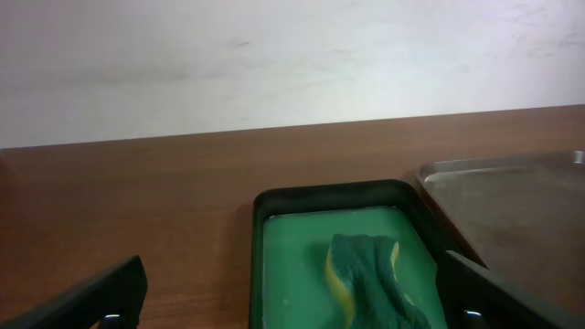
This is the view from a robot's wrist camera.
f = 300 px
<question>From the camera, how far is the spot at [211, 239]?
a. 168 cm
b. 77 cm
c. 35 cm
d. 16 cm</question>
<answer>c. 35 cm</answer>
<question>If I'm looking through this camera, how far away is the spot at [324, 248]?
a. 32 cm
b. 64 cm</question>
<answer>a. 32 cm</answer>
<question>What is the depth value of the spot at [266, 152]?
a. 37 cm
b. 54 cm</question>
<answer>b. 54 cm</answer>
